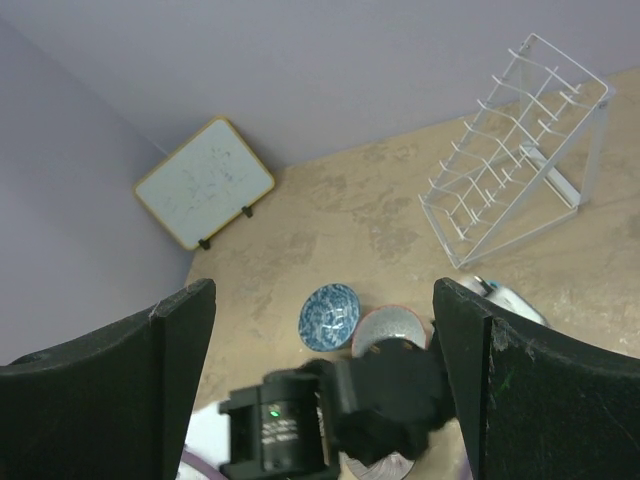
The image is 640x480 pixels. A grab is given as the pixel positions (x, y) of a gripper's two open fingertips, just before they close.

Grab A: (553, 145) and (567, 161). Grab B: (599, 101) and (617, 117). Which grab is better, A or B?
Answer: A

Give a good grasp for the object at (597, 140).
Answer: [[529, 168], [549, 190]]

